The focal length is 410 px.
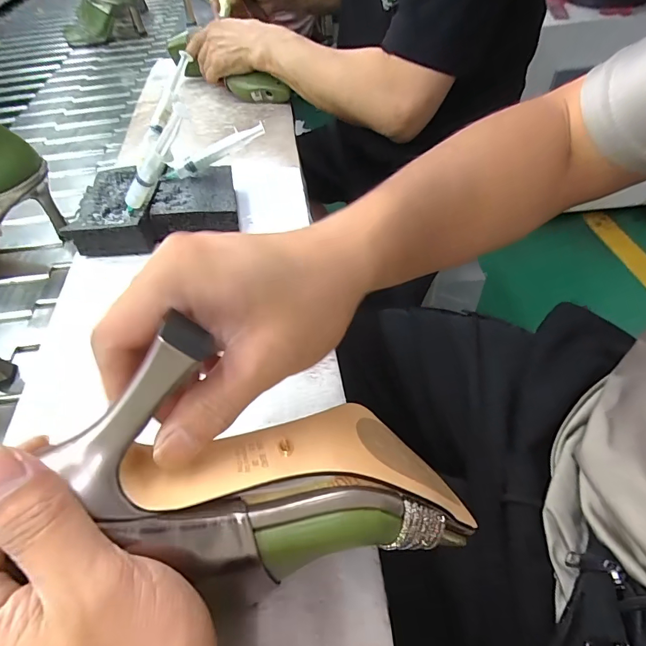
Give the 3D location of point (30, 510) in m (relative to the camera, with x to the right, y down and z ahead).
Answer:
(-0.097, 0.062, 0.131)

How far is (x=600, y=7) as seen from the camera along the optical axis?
3.701ft

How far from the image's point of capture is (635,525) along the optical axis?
10.45 inches

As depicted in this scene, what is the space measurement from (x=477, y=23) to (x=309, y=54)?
8.56 inches

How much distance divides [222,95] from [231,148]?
0.304 metres

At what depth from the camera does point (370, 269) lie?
0.208 metres

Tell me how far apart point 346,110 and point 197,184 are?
256 mm

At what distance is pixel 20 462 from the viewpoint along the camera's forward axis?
13.8 cm

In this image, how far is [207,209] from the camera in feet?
1.385

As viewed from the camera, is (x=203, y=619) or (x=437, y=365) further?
(x=437, y=365)

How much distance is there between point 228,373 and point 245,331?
0.020m

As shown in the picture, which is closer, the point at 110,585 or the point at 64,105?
the point at 110,585

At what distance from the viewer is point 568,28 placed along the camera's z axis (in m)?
1.113

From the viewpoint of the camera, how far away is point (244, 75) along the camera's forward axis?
66.2 centimetres

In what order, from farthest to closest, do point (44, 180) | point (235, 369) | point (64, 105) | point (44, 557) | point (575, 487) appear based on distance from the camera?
point (64, 105), point (44, 180), point (575, 487), point (235, 369), point (44, 557)

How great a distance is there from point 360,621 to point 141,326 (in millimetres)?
192

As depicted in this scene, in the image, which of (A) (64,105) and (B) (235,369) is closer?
(B) (235,369)

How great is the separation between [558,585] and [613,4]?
4.692ft

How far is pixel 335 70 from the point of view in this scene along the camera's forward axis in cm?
57.0

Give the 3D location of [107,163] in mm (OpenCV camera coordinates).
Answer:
(-355, -262, 676)

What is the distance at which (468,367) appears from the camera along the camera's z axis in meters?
0.485

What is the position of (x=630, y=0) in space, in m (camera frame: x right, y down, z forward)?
(0.793, -0.832, 1.129)

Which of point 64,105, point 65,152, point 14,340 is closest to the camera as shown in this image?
point 14,340
